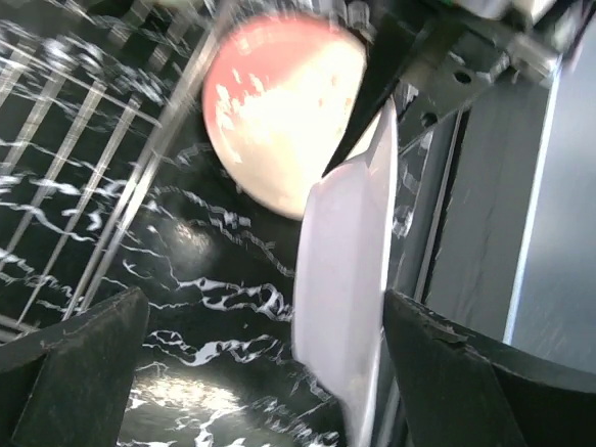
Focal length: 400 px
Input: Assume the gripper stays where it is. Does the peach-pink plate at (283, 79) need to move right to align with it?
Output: nope
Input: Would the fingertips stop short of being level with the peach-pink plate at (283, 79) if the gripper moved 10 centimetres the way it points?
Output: yep
